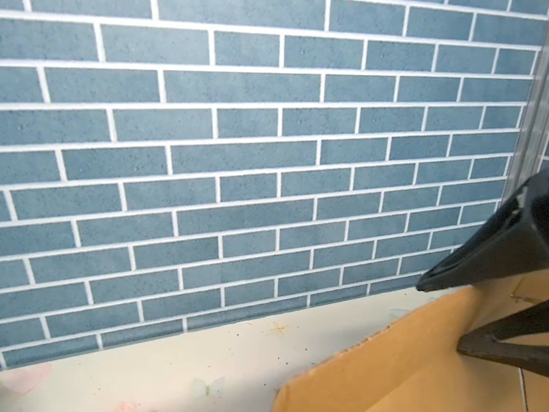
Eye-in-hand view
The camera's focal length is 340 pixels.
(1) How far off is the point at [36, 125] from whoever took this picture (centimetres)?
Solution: Estimated at 39.6cm.
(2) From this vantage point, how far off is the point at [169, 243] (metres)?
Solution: 0.489m.
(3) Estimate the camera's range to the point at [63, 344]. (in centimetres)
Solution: 47.2cm from the camera.
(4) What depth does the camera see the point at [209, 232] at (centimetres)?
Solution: It's about 50.6cm away.
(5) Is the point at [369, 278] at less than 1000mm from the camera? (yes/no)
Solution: yes
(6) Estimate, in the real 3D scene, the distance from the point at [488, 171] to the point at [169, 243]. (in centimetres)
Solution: Around 60.6cm.
